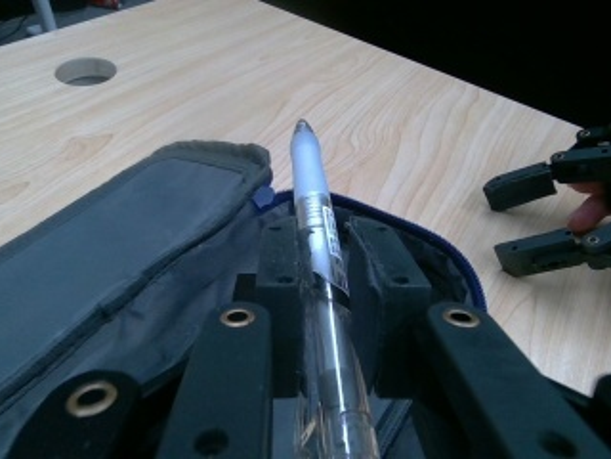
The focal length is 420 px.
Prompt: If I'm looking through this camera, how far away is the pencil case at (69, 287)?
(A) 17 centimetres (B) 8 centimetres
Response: A

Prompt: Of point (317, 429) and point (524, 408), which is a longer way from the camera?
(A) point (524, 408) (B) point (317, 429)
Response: B

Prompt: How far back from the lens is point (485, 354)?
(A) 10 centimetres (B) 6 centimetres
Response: B

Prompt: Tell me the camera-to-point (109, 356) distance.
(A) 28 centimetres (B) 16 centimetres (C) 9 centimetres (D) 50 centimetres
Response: B

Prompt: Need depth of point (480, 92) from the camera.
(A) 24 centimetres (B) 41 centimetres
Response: B

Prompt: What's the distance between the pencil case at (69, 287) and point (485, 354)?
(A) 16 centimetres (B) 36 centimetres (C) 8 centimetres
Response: A

